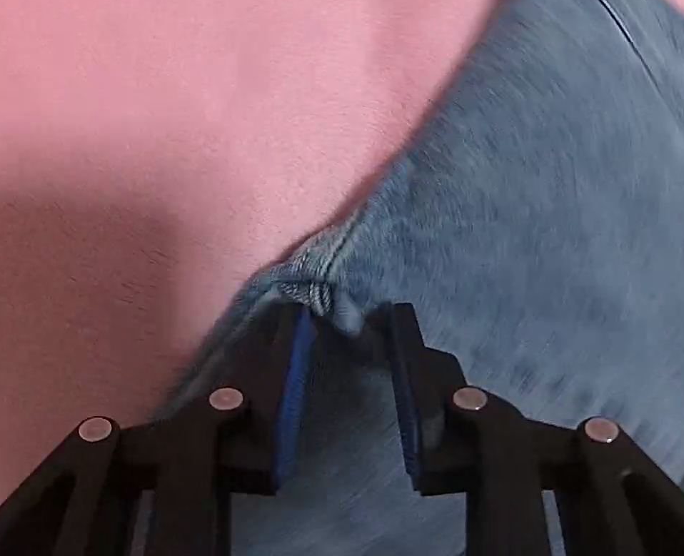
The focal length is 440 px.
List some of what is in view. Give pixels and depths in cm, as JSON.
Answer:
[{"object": "pink bed sheet", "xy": [112, 67], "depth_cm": 10.9}]

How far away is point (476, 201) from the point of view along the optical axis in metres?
0.13

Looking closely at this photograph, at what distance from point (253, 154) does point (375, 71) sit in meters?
0.05

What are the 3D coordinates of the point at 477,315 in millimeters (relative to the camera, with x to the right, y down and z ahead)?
(43, 13, 135)

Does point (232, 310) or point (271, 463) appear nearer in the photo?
point (271, 463)

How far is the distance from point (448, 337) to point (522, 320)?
0.03 m

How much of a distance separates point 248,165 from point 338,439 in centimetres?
8.5

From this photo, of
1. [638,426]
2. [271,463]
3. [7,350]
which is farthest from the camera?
[638,426]

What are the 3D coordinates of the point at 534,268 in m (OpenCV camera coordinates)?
(0.064, -0.002, 0.136)

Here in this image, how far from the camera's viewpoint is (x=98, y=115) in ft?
0.36

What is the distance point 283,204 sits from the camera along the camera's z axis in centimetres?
12.5

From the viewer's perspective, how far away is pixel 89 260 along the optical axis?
113 millimetres

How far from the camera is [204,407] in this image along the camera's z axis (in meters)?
0.08

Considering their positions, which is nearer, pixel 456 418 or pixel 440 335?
pixel 456 418

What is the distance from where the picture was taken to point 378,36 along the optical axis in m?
0.13

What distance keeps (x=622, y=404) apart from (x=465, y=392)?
0.12m

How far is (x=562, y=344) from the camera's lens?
0.472ft

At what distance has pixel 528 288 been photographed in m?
0.14
